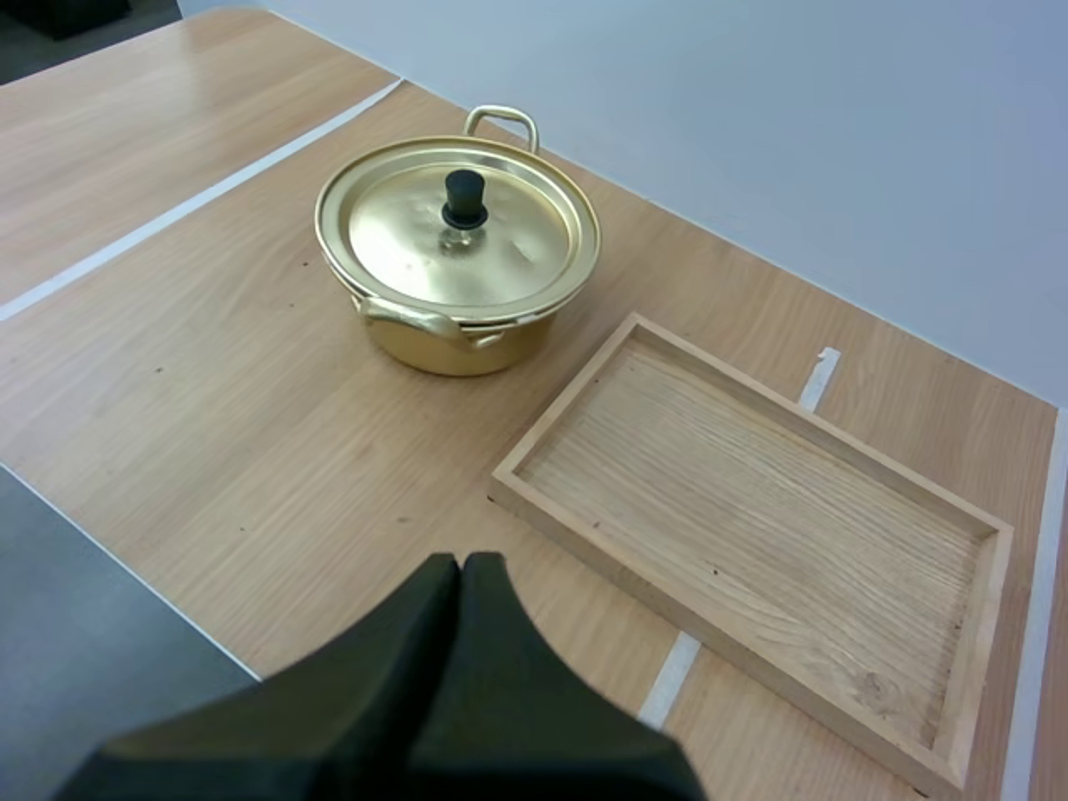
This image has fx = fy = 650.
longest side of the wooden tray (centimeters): 25.8
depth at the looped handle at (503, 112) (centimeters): 43.6
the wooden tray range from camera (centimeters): 35.9
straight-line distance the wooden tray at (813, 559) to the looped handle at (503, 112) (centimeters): 34.4
